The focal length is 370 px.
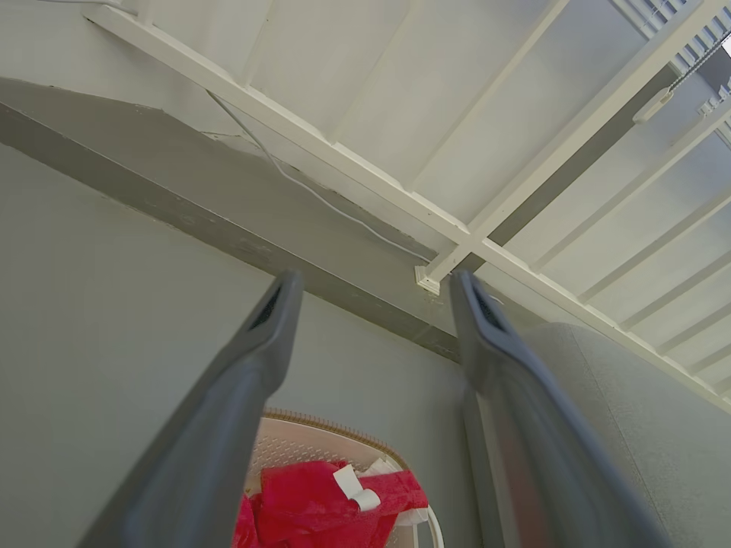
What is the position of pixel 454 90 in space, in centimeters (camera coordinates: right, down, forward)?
(22.0, -45.5, 90.0)

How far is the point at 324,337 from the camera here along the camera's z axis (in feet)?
2.482

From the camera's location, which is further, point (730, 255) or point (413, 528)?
point (730, 255)

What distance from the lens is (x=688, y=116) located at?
87.3 centimetres

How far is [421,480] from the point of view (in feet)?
2.187

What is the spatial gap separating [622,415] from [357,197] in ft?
2.587

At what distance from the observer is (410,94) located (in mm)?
909

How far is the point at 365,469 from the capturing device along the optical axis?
49.5 centimetres

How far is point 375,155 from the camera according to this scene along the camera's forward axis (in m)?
1.015

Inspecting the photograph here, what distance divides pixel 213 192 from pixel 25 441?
49.1cm

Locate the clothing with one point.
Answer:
[310, 501]

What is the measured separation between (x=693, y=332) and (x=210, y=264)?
4.408 ft

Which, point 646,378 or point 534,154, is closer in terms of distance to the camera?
point 646,378

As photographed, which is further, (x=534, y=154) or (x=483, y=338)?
(x=534, y=154)

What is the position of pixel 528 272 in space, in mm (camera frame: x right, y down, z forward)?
(407, -6, 930)

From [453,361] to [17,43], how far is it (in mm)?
1075

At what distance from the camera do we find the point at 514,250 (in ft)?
3.860

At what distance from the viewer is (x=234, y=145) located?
0.885m
